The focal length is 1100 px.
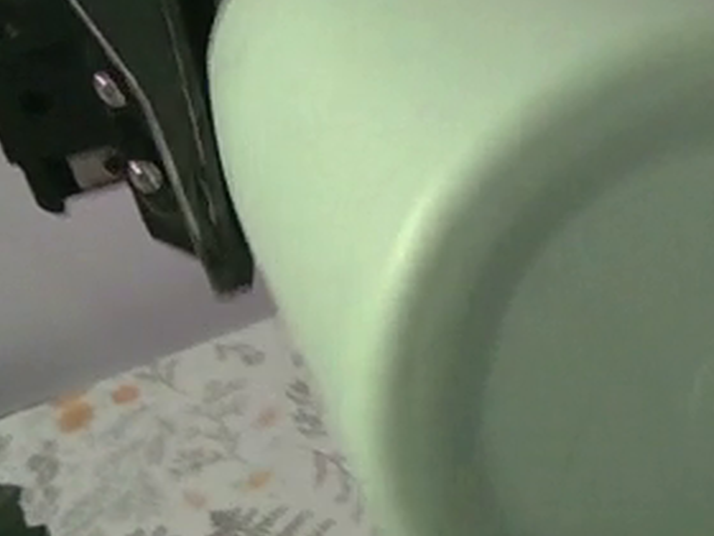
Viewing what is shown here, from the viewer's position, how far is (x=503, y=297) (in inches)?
3.12

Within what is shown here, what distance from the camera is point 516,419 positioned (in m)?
0.08

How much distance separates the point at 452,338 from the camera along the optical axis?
80mm

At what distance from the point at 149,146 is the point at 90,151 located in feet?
0.09

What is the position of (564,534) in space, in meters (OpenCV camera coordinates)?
(0.016, 0.021, 0.086)

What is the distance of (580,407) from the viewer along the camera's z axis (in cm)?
8.3

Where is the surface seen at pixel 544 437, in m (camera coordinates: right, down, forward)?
(0.014, 0.013, 0.083)

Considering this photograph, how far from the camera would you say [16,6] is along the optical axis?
0.22m

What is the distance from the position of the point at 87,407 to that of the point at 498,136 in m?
0.86

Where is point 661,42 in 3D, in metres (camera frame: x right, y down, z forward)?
(0.022, -0.016, 0.077)

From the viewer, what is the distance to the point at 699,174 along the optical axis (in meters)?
0.08

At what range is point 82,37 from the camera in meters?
0.23

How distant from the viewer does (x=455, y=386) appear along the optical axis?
0.08 metres

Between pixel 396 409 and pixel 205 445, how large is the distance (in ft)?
2.52

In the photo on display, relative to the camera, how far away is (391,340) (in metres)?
0.08

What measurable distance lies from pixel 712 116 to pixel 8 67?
0.648 ft
